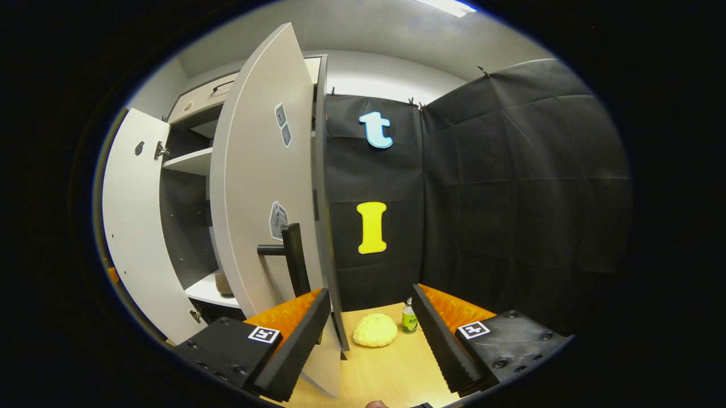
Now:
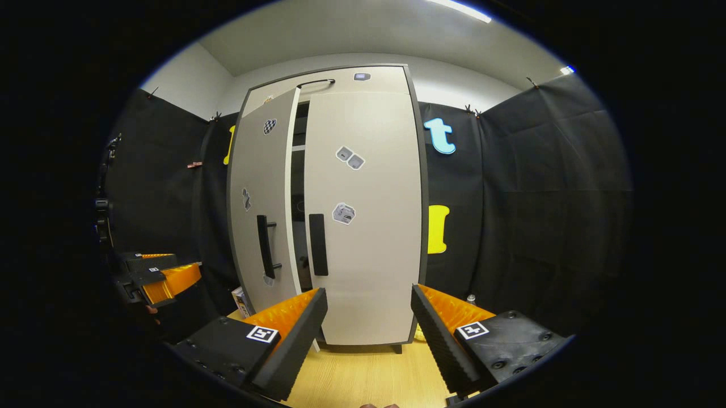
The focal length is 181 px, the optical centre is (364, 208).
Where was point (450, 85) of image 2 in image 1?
[395, 79]
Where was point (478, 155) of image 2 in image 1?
[419, 148]
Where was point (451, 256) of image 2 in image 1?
[392, 255]
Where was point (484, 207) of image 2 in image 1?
[426, 201]
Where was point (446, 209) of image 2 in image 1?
[382, 206]
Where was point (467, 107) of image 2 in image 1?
[410, 101]
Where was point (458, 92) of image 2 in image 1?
[403, 85]
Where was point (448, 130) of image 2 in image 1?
[385, 124]
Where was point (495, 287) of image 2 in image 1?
[446, 283]
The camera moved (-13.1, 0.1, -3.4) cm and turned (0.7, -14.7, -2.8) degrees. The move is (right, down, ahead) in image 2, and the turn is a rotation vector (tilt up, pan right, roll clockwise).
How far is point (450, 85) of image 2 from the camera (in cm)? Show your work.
Match in image 1: (395, 79)
Lens distortion: too large to triangulate
Depth: about 104.1 cm
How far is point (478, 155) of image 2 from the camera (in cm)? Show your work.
Match in image 1: (419, 148)
Lens distortion: too large to triangulate
Depth: about 103.8 cm
